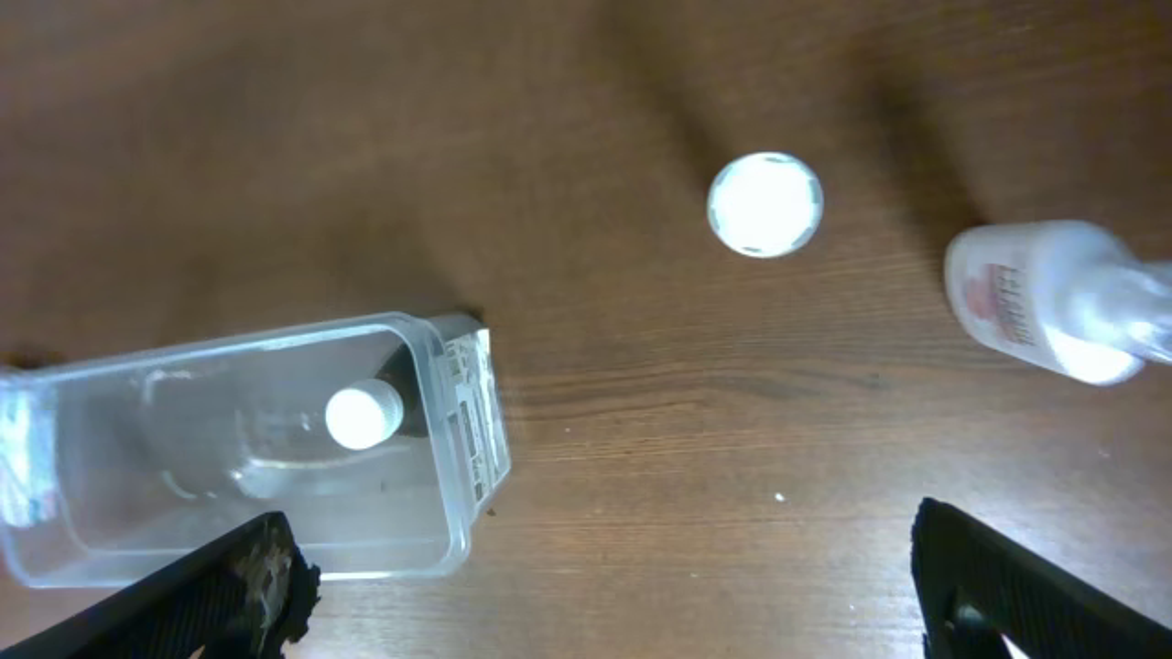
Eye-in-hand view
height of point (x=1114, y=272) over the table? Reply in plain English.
Point (x=1114, y=272) is 11.4 cm above the table.
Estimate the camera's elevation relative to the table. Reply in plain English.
The lens's height over the table is 34.9 cm.
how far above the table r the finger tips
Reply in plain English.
The tool tip's height over the table is 26.2 cm.
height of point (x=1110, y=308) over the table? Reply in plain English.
Measured up from the table, point (x=1110, y=308) is at 11.9 cm.
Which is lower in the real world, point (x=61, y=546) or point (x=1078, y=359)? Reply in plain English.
The one that's lower is point (x=61, y=546).
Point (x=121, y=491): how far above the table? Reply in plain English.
Relative to the table, the height of point (x=121, y=491) is 3.1 cm.
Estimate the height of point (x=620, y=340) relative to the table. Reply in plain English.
Point (x=620, y=340) is 0.0 cm above the table.
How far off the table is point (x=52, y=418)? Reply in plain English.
Relative to the table, the height of point (x=52, y=418) is 6.3 cm.
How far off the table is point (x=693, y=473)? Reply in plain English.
Measured up from the table, point (x=693, y=473) is at 0.0 cm.
